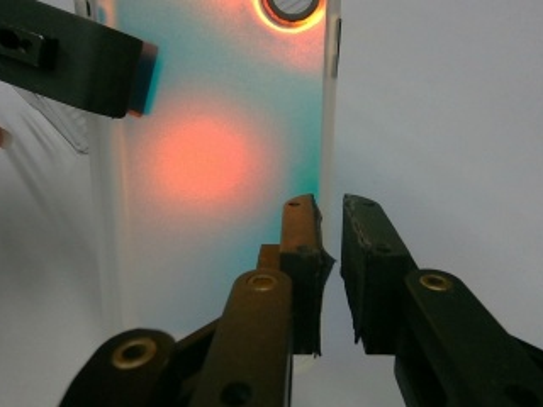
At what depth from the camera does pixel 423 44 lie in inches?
10.53

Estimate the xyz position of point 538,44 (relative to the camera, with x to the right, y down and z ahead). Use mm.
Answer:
(192, -114, 250)

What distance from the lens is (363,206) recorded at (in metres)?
0.096

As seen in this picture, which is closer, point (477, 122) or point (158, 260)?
point (158, 260)

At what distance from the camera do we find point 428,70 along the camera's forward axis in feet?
0.829

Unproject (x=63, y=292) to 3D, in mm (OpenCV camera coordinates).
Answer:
(-110, 47, 203)

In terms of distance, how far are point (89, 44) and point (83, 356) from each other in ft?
0.488

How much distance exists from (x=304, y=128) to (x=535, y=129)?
178mm

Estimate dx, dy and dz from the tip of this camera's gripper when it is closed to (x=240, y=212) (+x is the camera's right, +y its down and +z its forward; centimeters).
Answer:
(-2.8, -0.3, 1.6)

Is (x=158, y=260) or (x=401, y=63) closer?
(x=158, y=260)

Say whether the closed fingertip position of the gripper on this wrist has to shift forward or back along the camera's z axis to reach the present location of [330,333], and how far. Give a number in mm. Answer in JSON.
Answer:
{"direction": "forward", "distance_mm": 58}

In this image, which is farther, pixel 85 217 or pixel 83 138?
pixel 83 138

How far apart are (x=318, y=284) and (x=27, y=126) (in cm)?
28.7

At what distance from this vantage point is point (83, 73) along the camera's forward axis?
0.320 feet

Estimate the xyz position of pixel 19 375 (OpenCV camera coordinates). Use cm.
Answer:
(-11.9, 8.2, 18.3)

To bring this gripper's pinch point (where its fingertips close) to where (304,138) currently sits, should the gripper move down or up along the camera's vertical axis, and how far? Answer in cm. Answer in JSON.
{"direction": "up", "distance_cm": 2.7}

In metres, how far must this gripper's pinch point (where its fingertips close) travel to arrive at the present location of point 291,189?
0.020

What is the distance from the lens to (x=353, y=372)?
0.522ft

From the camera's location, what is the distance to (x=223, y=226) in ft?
0.432

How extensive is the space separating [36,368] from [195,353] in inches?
6.45

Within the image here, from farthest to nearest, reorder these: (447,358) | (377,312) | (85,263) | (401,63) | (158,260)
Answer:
(401,63) → (85,263) → (158,260) → (377,312) → (447,358)

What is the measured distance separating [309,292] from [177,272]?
0.267 feet

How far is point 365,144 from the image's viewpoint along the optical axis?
0.225m

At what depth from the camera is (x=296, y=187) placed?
0.410ft

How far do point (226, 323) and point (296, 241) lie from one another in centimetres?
2.6

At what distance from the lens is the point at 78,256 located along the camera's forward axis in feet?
0.701

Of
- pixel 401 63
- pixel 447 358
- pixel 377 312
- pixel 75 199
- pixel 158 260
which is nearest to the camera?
pixel 447 358
